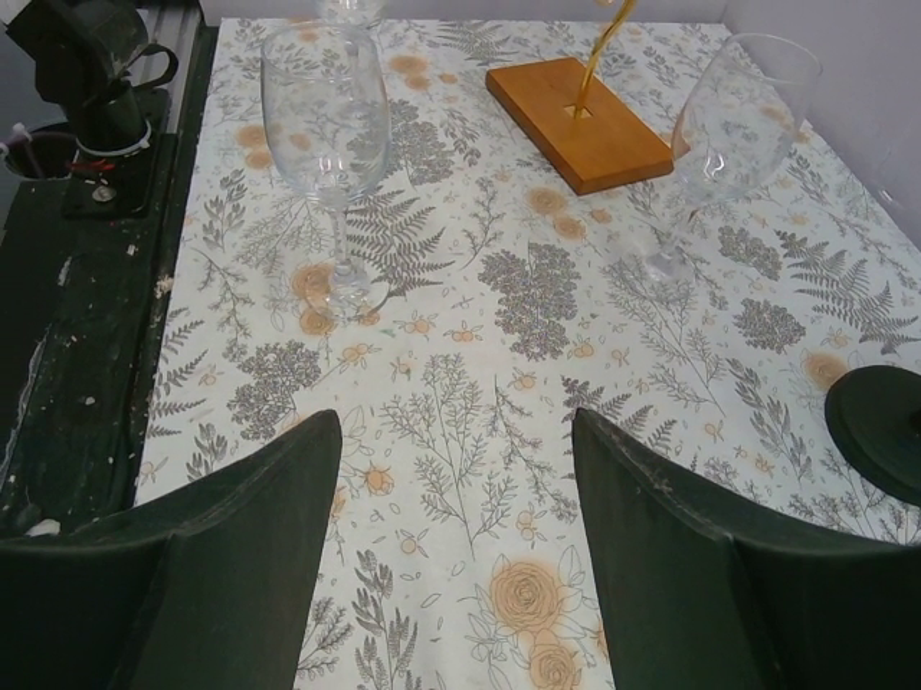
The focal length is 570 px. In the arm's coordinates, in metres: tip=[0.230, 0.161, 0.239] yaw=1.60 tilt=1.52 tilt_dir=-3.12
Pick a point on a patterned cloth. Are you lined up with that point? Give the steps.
Patterned cloth: at (523, 316)
Spot straight below the gripper: (420, 617)
Error right in the picture ≈ 0.074 m
Error up in the picture ≈ 0.229 m
Picture right, in the arm's axes = (cos(yaw), sin(yaw)) = (cos(1.60), sin(1.60)) = (-0.029, 1.000)
Picture up, in the arm's axes = (-sin(yaw), cos(yaw)) = (-1.000, -0.029)
Move = error right · picture right + error up · picture up = 0.074 · (-0.029, 1.000) + 0.229 · (-1.000, -0.029) = (-0.231, 0.067) m
New position = tip + move = (0.230, 0.161) + (-0.231, 0.067) = (-0.001, 0.228) m
Length of the move = √((-0.231)² + 0.067²) = 0.241 m
Lined up (within 0.02 m)? 0.241 ≥ 0.02, so no
